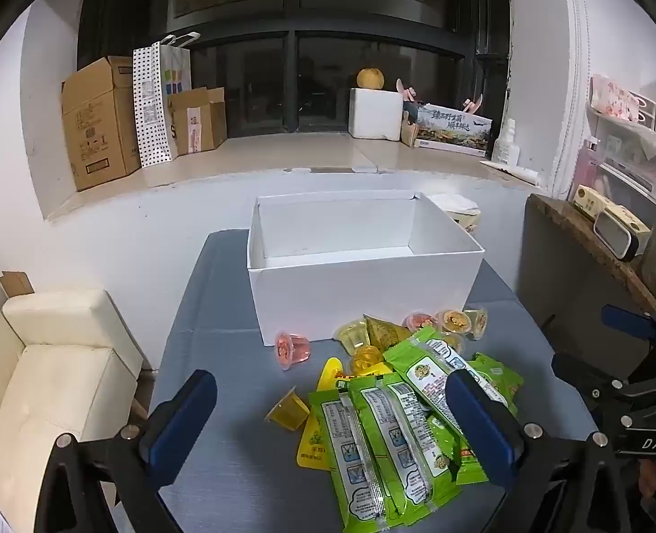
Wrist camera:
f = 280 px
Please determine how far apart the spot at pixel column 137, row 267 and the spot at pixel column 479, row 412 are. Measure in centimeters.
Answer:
76.3
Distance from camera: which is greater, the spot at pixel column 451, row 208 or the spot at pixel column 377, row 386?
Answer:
spot at pixel column 451, row 208
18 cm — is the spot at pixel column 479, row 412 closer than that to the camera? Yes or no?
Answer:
Yes.
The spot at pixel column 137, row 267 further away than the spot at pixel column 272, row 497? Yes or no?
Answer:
Yes.
